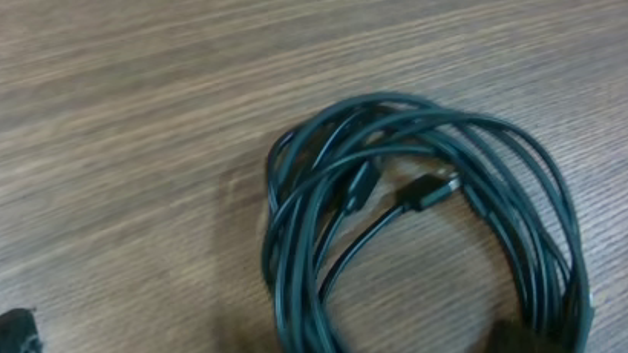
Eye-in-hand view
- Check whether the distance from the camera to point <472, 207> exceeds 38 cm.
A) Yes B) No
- B)
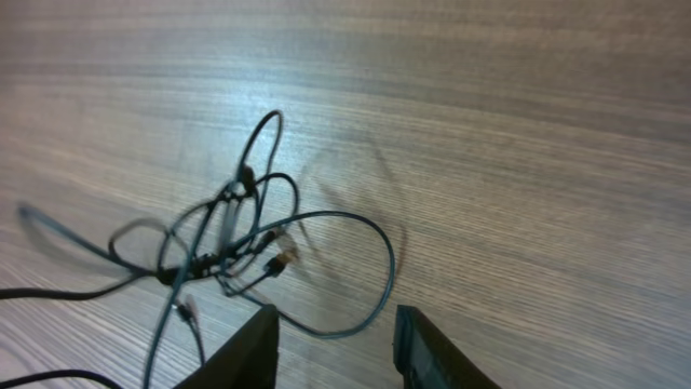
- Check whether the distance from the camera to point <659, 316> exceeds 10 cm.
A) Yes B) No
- A)
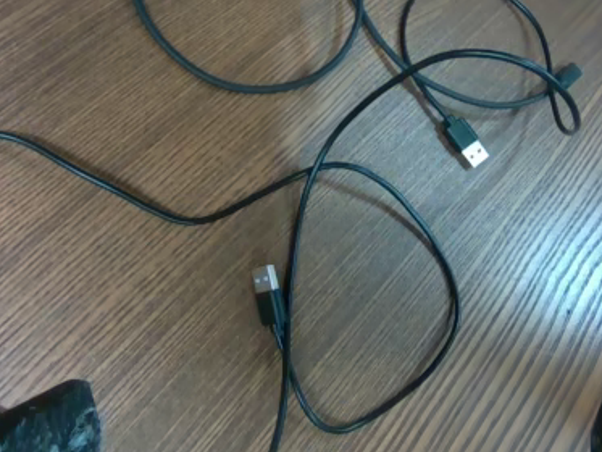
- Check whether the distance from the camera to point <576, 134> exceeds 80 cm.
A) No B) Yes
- A)
